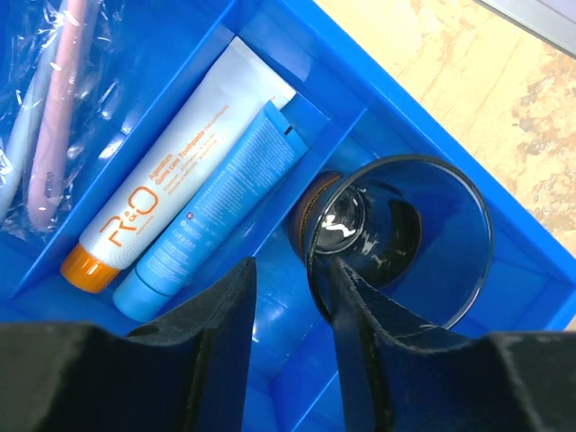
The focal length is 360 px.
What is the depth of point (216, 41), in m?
0.186
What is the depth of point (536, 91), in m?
0.276
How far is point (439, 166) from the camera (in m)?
0.139
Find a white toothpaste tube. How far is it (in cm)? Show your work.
Pixel: (240, 83)
Endpoints: (66, 277), (266, 65)
Apparent size = √((266 − 66)² + (277 − 65)²) = 291 px
Actual size ≈ 16.8 cm
Depth = focal length × actual size / apparent size = 360 × 16.8 / 291 = 20.8 cm
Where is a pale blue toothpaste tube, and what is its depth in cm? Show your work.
Pixel: (268, 148)
Endpoints: (131, 318), (288, 124)
Apparent size = √((288 − 131)² + (318 − 124)²) = 250 px
Actual size ≈ 14.8 cm
Depth = focal length × actual size / apparent size = 360 × 14.8 / 250 = 21.3 cm
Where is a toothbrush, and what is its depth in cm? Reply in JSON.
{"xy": [47, 179], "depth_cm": 18.3}
